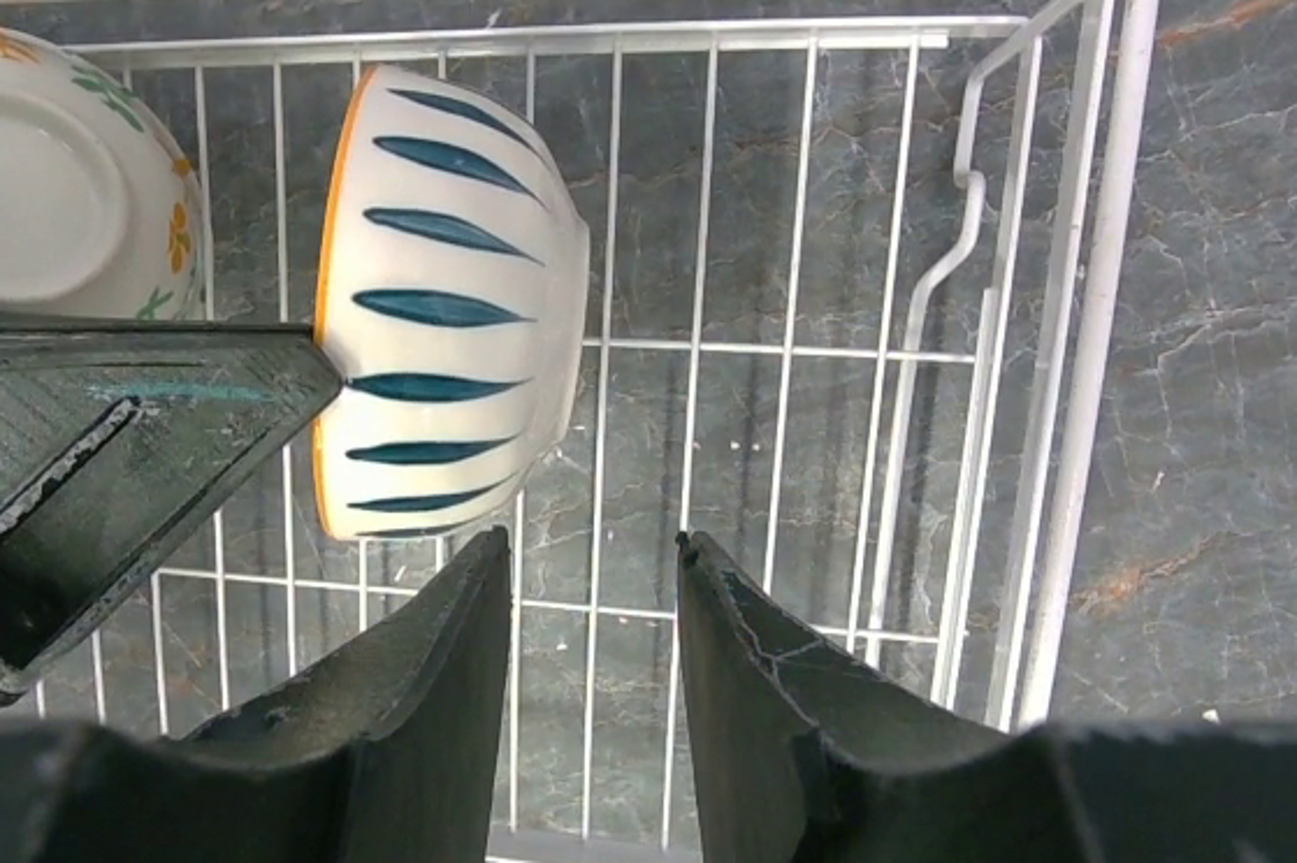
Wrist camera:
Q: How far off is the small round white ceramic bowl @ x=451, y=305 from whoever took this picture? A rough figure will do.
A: around 174 millimetres
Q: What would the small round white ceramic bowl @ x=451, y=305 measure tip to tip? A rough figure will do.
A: around 93 millimetres
